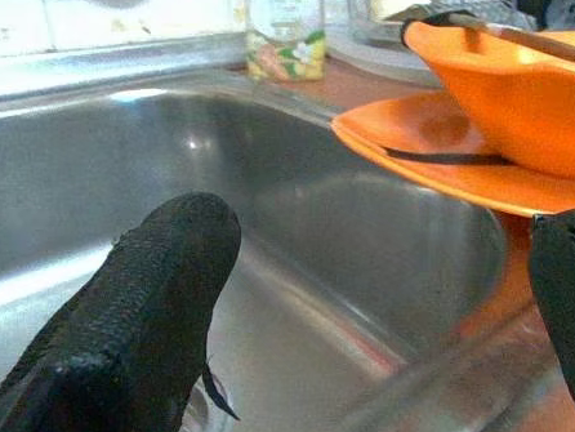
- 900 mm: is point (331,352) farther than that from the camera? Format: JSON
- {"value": false}
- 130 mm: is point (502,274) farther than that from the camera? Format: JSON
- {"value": true}
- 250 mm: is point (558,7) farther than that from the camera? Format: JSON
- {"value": true}
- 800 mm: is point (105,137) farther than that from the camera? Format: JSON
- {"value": false}
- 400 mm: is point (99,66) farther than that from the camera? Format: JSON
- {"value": true}
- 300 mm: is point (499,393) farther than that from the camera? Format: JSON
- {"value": false}
